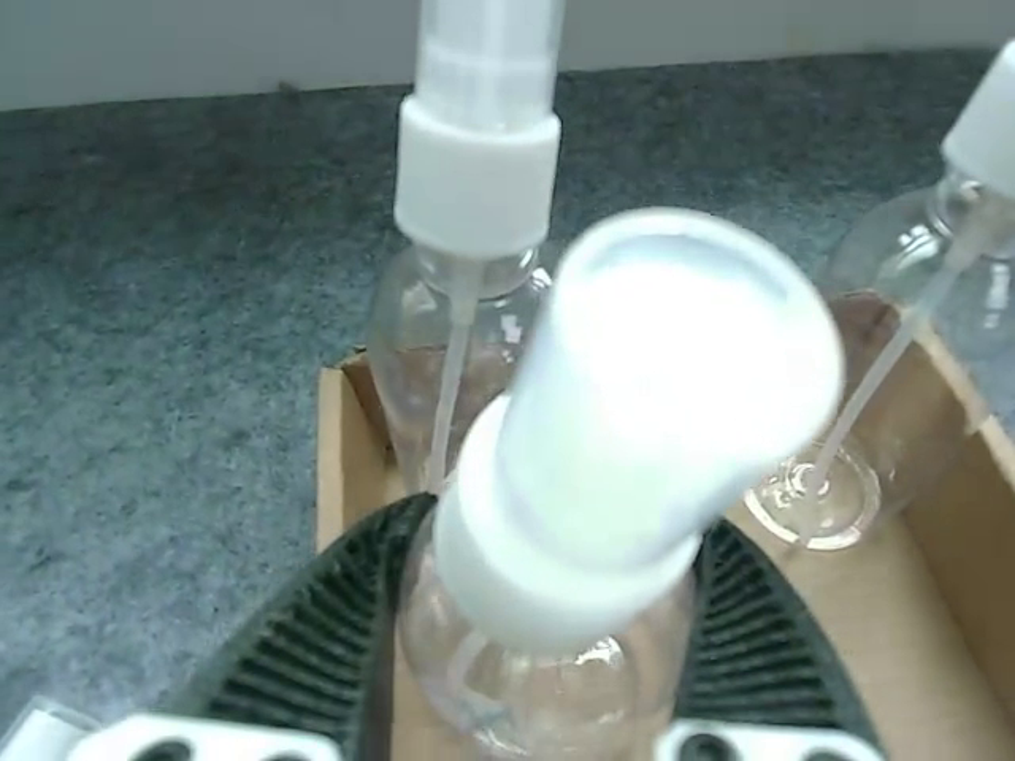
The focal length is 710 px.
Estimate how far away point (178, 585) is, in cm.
18.6
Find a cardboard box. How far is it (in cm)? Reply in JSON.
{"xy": [914, 606], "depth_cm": 18.3}
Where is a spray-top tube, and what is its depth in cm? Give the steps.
Pixel: (487, 51)
Edge pixels: (417, 65), (555, 65)
Size in the image = 555 − 417 = 138 px
Physical size ≈ 1.8 cm
Distance from the camera = focal length × physical size ÷ size in the image = 710 × 1.8 ÷ 138 = 9.3 cm
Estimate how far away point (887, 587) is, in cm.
18.5
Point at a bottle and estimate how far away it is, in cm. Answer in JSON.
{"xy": [914, 284], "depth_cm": 13.1}
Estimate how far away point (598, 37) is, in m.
0.310
